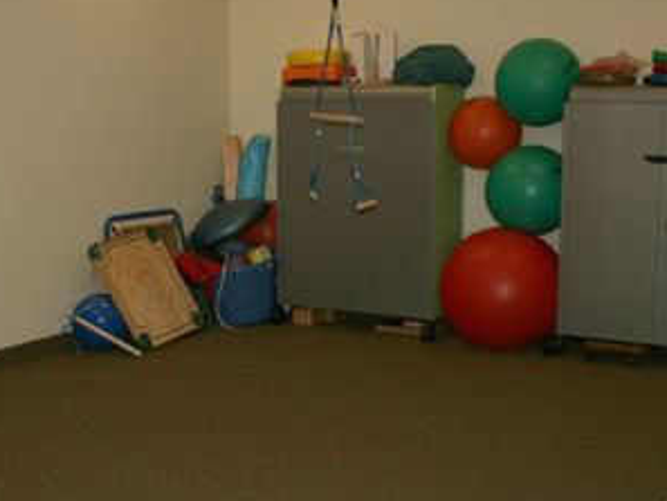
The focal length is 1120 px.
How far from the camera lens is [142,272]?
6869 mm

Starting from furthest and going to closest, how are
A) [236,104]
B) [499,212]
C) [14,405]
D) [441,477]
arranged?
1. [236,104]
2. [499,212]
3. [14,405]
4. [441,477]

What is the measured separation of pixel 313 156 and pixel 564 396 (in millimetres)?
2322

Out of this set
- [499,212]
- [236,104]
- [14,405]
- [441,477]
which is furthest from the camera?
[236,104]

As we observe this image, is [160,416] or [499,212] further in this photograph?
[499,212]

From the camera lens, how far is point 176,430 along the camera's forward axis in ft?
17.0

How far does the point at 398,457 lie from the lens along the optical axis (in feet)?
15.9

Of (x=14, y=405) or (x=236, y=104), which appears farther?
(x=236, y=104)

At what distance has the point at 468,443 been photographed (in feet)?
16.5

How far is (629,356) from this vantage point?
652 cm

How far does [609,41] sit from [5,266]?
3.81 m

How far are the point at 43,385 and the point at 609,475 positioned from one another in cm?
295

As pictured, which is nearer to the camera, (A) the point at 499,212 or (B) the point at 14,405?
(B) the point at 14,405

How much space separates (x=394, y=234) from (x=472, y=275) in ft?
2.20

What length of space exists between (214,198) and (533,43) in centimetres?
258

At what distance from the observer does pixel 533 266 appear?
6.56m

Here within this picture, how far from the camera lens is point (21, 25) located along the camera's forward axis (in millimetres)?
6324

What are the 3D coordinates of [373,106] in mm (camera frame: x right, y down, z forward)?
(243, -882, 6969)

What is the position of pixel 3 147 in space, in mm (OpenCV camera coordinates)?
(-1871, -587, 6260)

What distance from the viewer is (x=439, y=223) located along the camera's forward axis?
697cm

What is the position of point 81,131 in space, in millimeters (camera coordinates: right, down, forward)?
(-1546, -733, 6827)

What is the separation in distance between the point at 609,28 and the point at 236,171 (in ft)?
8.79

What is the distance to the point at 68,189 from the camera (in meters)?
6.75
